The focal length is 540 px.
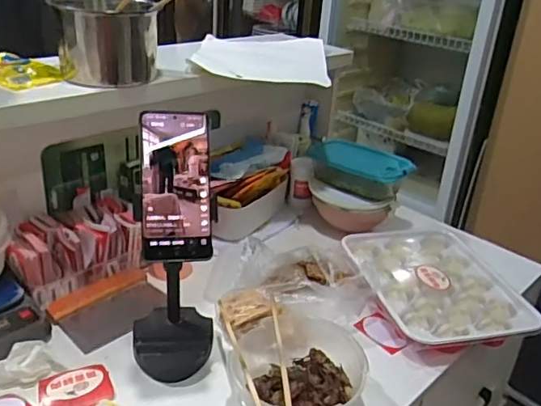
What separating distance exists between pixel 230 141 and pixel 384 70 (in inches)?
50.13

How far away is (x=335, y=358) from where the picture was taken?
0.658m

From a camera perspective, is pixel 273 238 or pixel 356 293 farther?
pixel 273 238

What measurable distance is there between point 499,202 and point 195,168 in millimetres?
1378

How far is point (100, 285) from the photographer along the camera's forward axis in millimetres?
794

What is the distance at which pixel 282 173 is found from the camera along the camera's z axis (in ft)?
3.421

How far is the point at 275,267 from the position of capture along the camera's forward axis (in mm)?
776

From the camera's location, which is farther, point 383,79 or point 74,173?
point 383,79

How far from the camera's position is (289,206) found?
3.541 feet

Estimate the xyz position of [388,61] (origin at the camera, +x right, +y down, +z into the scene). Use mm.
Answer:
(465, -556, 2130)

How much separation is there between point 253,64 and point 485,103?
3.061 feet

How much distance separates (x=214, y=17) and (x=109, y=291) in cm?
176.0

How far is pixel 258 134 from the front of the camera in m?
1.125

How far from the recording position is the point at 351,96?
204.7 centimetres

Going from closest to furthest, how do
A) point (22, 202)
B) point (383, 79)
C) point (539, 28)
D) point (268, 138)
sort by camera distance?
1. point (22, 202)
2. point (268, 138)
3. point (539, 28)
4. point (383, 79)

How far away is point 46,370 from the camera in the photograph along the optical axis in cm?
65.6

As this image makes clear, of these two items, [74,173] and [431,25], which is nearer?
[74,173]

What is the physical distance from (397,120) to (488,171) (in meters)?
0.384

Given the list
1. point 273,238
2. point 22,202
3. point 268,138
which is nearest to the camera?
point 22,202

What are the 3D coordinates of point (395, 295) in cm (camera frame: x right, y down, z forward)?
(18.3, 13.6, 79.2)

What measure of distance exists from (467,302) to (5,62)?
2.520ft

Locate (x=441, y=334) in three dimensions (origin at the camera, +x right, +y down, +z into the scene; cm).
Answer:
(23.4, 18.0, 74.0)

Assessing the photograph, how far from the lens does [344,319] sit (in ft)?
2.474
